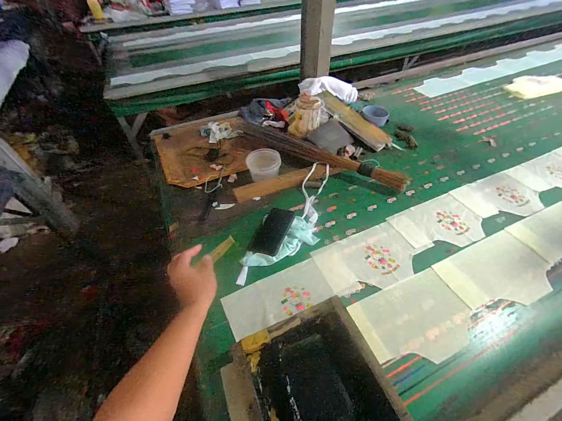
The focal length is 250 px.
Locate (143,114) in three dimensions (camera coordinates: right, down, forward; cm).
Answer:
(-90.2, -63.0, 163.9)

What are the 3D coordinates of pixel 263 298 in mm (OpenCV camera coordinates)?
(-42, 211, 600)

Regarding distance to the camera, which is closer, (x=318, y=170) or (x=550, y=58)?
(x=318, y=170)

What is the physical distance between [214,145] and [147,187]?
1.353 metres

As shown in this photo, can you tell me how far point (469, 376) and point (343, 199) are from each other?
520 millimetres

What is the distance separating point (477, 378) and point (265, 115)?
45.54 inches

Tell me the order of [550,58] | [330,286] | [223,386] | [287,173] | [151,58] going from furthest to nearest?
[151,58] > [550,58] > [287,173] > [330,286] > [223,386]

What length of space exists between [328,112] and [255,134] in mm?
334

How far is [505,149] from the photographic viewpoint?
3.231 ft

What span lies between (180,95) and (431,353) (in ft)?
6.320

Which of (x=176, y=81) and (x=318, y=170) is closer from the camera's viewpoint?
(x=318, y=170)

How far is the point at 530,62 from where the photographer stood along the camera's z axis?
5.161 ft

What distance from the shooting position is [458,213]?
76.5 cm

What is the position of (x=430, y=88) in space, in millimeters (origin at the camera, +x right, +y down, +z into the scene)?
(831, -681, 1394)

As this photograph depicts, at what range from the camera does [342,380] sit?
1.558 feet

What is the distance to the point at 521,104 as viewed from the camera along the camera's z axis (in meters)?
1.214

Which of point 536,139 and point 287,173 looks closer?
point 287,173

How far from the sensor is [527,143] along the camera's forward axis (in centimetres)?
100.0

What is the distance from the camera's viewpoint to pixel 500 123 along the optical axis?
111.4cm

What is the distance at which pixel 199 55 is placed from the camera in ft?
7.000

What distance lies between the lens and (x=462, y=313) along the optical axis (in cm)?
56.2

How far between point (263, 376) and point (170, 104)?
179.9 cm

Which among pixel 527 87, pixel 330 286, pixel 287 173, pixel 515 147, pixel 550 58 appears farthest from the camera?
pixel 550 58
